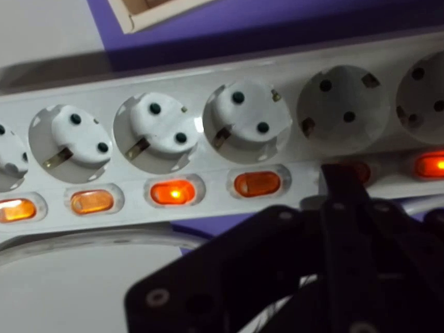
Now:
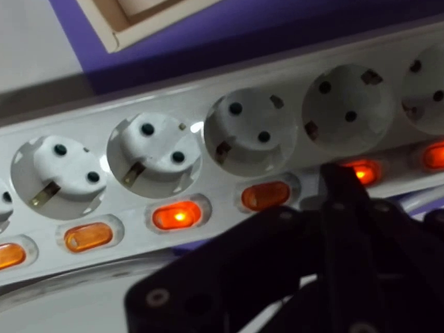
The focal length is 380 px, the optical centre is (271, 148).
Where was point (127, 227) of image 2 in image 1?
[127, 197]
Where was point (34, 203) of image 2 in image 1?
[47, 164]
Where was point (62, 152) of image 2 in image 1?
[77, 121]
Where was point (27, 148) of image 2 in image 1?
[44, 114]
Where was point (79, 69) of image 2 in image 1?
[101, 47]
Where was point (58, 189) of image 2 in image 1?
[71, 155]
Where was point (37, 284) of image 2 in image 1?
[46, 240]
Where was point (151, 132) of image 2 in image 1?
[157, 112]
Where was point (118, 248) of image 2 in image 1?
[118, 215]
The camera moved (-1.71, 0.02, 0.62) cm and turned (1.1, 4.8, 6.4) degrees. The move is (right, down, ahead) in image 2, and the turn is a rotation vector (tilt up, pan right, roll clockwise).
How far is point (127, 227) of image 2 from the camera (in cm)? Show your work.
In image 1: (127, 197)
Lens distortion: small
Without the rotation = (127, 197) rotated by (-1.1, -4.8, -6.4) degrees = (96, 225)
Shift in x = 96 − 127 = -31 px
Pixels from centre = 96 − 271 = -175 px
Depth = (focal length × move right − pixels from centre × move ahead) / shift = (380 × (-1.71) − (-175) × 0.62) / (-31) = (-649.8 − (-108.5)) / (-31) = -541.3 / (-31) = 17.5 cm
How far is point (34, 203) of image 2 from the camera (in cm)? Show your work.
In image 1: (47, 164)
Lens distortion: small
Without the rotation = (47, 164) rotated by (-1.1, -4.8, -6.4) degrees = (5, 201)
Shift in x = 5 − 34 = -29 px
Pixels from centre = 5 − 271 = -266 px
Depth = (focal length × move right − pixels from centre × move ahead) / shift = (380 × (-1.71) − (-266) × 0.62) / (-29) = (-649.8 − (-164.92)) / (-29) = -484.88 / (-29) = 16.7 cm
